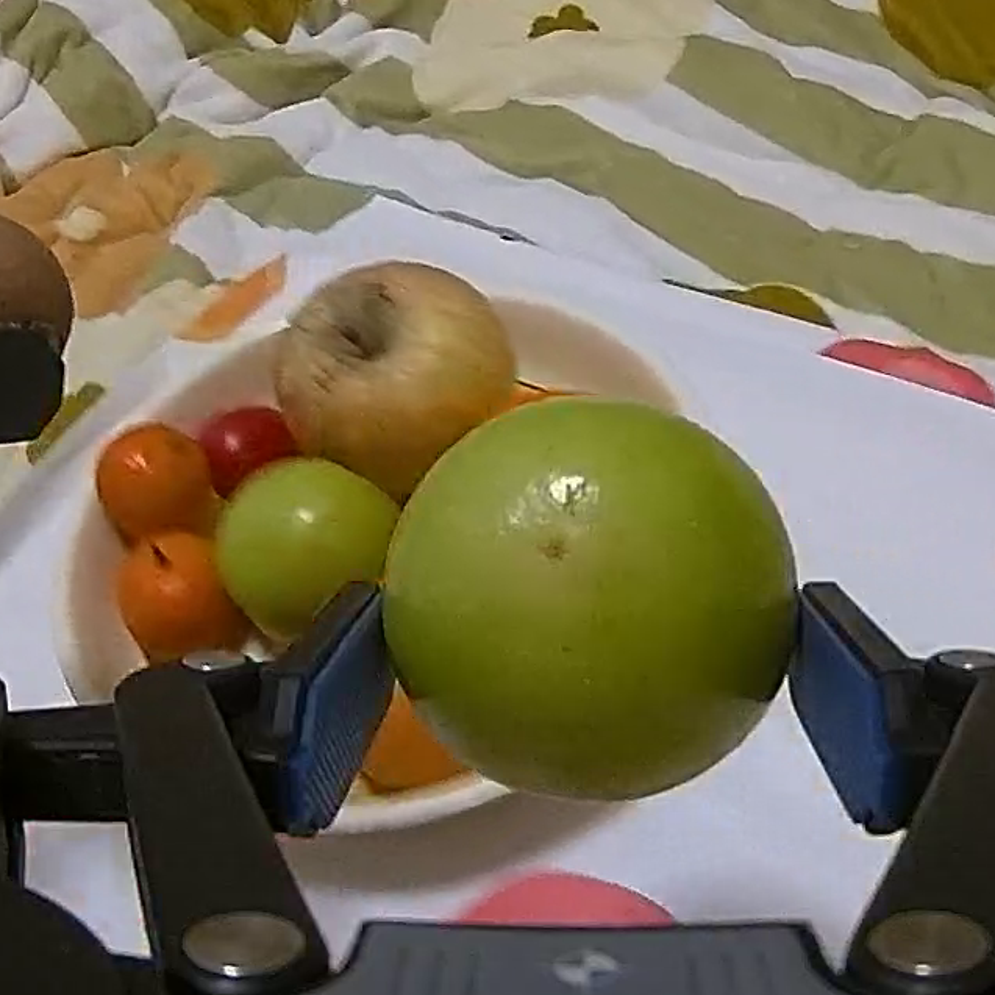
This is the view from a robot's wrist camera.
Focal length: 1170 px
Switching this landscape shot to portrait by rotating it 90 degrees to the right, is the apple near (592, 578) below or above the untouched green fruit near (306, 528)?
below
After the untouched green fruit near (306, 528) and the apple near (592, 578) trade places, the apple near (592, 578) ends up on which side of where it started in the image, left or right?
left
If this scene were split into depth-ordered layers for compositing, would the layer for the apple near (592, 578) sit above the layer for the untouched green fruit near (306, 528)?
yes
